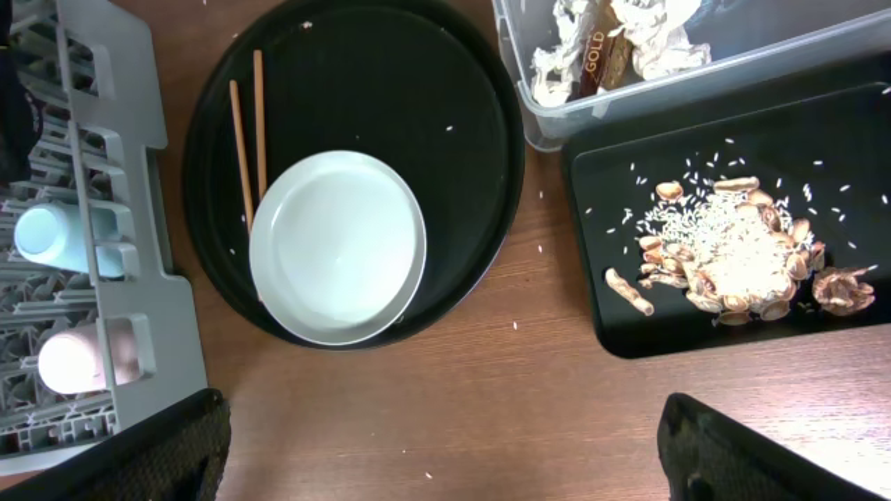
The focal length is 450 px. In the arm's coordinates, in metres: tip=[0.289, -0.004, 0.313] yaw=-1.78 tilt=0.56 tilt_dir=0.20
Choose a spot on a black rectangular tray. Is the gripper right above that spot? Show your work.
Black rectangular tray: pixel (611, 209)
Where the gripper would land: (529, 315)
Gap right in the picture ≈ 0.072 m
Gap up in the picture ≈ 0.094 m
Picture right, in the arm's axes = (cos(yaw), sin(yaw)) = (cos(-1.78), sin(-1.78)) = (-0.208, -0.978)
Picture up, in the arm's axes = (-sin(yaw), cos(yaw)) = (0.978, -0.208)
Move = gap right × picture right + gap up × picture up = 0.072 × (-0.208, -0.978) + 0.094 × (0.978, -0.208) = (0.077, -0.090) m
Target = tip + move = (0.289, -0.004) + (0.077, -0.090) = (0.366, -0.094) m
Length of the move = √(0.077² + (-0.090)²) = 0.118 m
Lined up (within 0.02 m)? 0.118 ≥ 0.02, so no
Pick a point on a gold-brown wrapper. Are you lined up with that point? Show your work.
Gold-brown wrapper: pixel (600, 50)
Where the gripper would land: (529, 315)
Gap right in the picture ≈ 0.062 m
Gap up in the picture ≈ 0.222 m
Picture right, in the arm's axes = (cos(yaw), sin(yaw)) = (cos(-1.78), sin(-1.78)) = (-0.208, -0.978)
Picture up, in the arm's axes = (-sin(yaw), cos(yaw)) = (0.978, -0.208)
Move = gap right × picture right + gap up × picture up = 0.062 × (-0.208, -0.978) + 0.222 × (0.978, -0.208) = (0.204, -0.107) m
Target = tip + move = (0.289, -0.004) + (0.204, -0.107) = (0.493, -0.111) m
Length of the move = √(0.204² + (-0.107)²) = 0.230 m
Lined up (within 0.02 m)? 0.230 ≥ 0.02, so no
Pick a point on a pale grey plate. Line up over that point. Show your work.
Pale grey plate: pixel (338, 247)
Where the gripper would land: (529, 315)
Gap right in the picture ≈ -0.185 m
Gap up in the picture ≈ 0.063 m
Picture right, in the arm's axes = (cos(yaw), sin(yaw)) = (cos(-1.78), sin(-1.78)) = (-0.208, -0.978)
Picture up, in the arm's axes = (-sin(yaw), cos(yaw)) = (0.978, -0.208)
Move = gap right × picture right + gap up × picture up = -0.185 × (-0.208, -0.978) + 0.063 × (0.978, -0.208) = (0.100, 0.168) m
Target = tip + move = (0.289, -0.004) + (0.100, 0.168) = (0.389, 0.164) m
Length of the move = √(0.100² + 0.168²) = 0.196 m
Already lined up (within 0.02 m)? 0.196 ≥ 0.02, so no
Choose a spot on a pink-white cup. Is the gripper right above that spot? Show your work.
Pink-white cup: pixel (84, 358)
Where the gripper would land: (529, 315)
Gap right in the picture ≈ -0.384 m
Gap up in the picture ≈ -0.043 m
Picture right, in the arm's axes = (cos(yaw), sin(yaw)) = (cos(-1.78), sin(-1.78)) = (-0.208, -0.978)
Picture up, in the arm's axes = (-sin(yaw), cos(yaw)) = (0.978, -0.208)
Move = gap right × picture right + gap up × picture up = -0.384 × (-0.208, -0.978) + (-0.043) × (0.978, -0.208) = (0.038, 0.384) m
Target = tip + move = (0.289, -0.004) + (0.038, 0.384) = (0.327, 0.380) m
Length of the move = √(0.038² + 0.384²) = 0.386 m
Lined up (within 0.02 m)? 0.386 ≥ 0.02, so no
